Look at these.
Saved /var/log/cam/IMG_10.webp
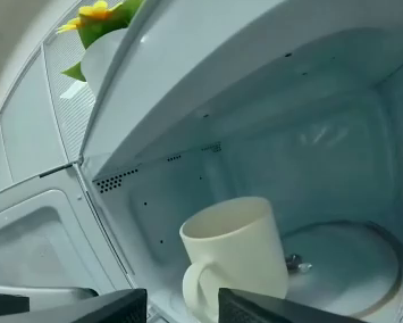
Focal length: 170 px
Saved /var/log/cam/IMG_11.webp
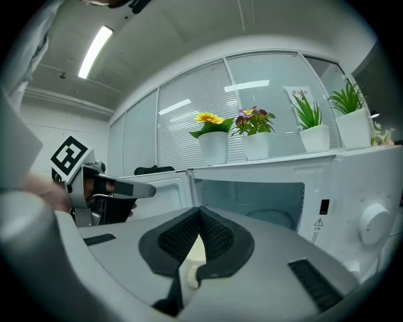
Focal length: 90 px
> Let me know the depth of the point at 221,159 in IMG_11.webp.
28.6 centimeters
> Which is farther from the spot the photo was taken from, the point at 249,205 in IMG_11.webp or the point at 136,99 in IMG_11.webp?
the point at 136,99 in IMG_11.webp
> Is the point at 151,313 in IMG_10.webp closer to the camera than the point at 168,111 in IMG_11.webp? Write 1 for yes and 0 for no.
1
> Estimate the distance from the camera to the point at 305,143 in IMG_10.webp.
25.2 centimeters
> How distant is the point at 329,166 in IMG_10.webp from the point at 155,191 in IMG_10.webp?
26.2 centimeters
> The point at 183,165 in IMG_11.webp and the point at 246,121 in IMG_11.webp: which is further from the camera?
the point at 183,165 in IMG_11.webp
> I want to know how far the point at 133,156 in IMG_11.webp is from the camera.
145.2 centimeters
